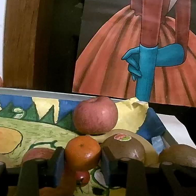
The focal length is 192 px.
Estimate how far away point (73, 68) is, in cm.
66.9
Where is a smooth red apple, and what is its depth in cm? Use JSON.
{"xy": [95, 116], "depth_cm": 28.5}
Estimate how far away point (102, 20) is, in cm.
59.3
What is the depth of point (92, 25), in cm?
60.1
